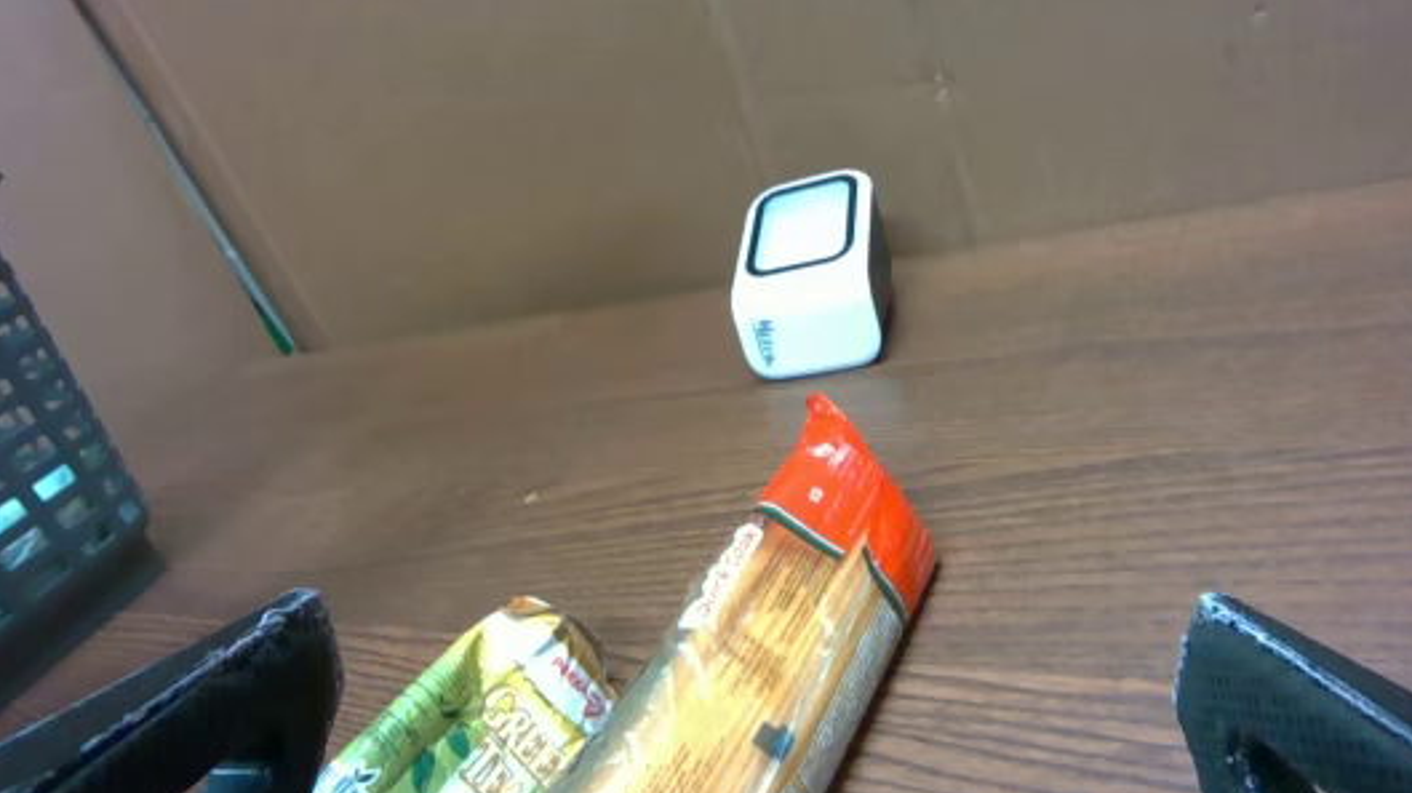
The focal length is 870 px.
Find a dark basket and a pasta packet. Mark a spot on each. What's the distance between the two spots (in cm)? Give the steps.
Dark basket: at (25, 497), depth ≈ 52.4 cm
Pasta packet: at (738, 716), depth ≈ 26.9 cm
Offset across the image ≈ 44.1 cm
Depth offset = 52.4 - 26.9 = 25.5 cm
Total distance = √(offset across the image² + depth offset²) = √(44.1² + 25.5²) = 50.9 cm
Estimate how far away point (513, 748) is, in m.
0.314
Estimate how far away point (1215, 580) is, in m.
0.308
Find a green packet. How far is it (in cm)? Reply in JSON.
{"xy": [487, 724], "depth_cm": 31.4}
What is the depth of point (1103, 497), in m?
0.363
